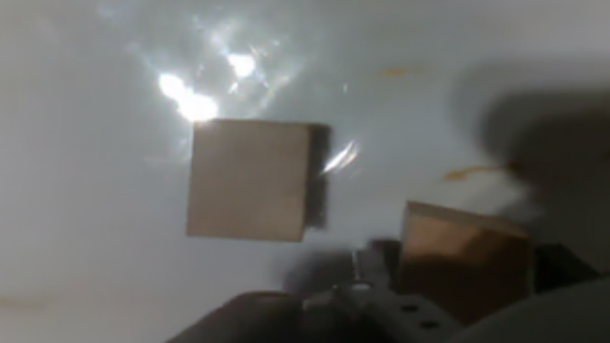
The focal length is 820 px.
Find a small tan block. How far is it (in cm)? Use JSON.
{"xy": [251, 154], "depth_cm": 20.3}
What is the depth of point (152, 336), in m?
0.233
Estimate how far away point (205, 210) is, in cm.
20.3
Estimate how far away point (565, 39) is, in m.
0.230
